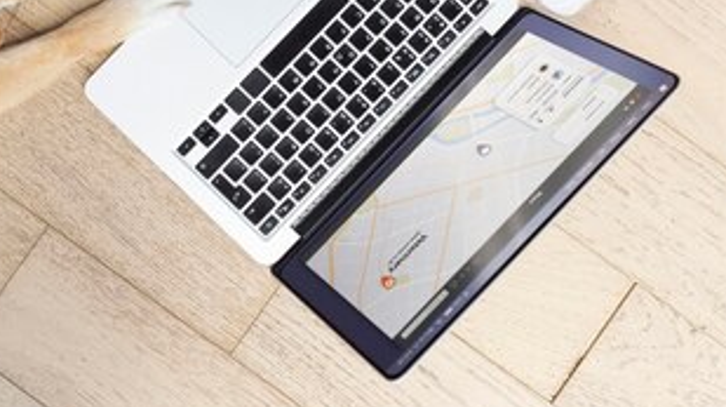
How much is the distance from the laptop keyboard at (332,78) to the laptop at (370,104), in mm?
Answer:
38 millimeters
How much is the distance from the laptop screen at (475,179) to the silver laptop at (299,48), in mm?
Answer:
184 millimeters
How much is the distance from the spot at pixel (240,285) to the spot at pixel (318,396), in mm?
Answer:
119 millimeters
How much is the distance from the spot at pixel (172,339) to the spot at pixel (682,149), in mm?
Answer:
478 millimeters
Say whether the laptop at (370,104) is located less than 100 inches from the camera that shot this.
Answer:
yes
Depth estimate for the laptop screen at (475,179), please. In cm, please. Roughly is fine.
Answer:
123 centimeters
